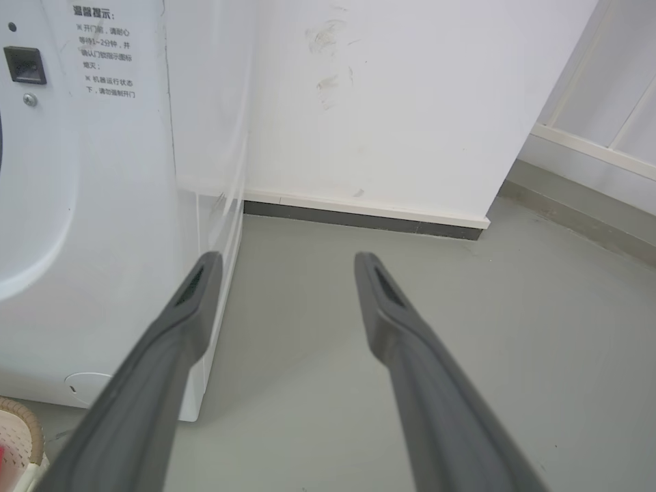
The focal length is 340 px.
How far is the surface at 499,267 located from the surface at 390,70?
=> The estimated distance from the surface at 390,70 to the surface at 499,267 is 58.9 cm.
How far is the surface at 273,224 located from the surface at 123,169?
=> The estimated distance from the surface at 123,169 to the surface at 273,224 is 71.9 cm.
How far is the surface at 607,299 located from the surface at 22,153?
=> The estimated distance from the surface at 22,153 to the surface at 607,299 is 121.2 cm.
How far does the camera sit from the surface at 607,299?
=> From where the picture was taken, the surface at 607,299 is about 94.5 cm away.
Is the surface at 22,153 out past 12 cm from the camera? Yes or no?
=> yes
Find the depth of the surface at 123,169.
=> The surface at 123,169 sits 22.0 cm from the camera.
The surface at 273,224 further away than the surface at 390,70? Yes or no?
=> yes
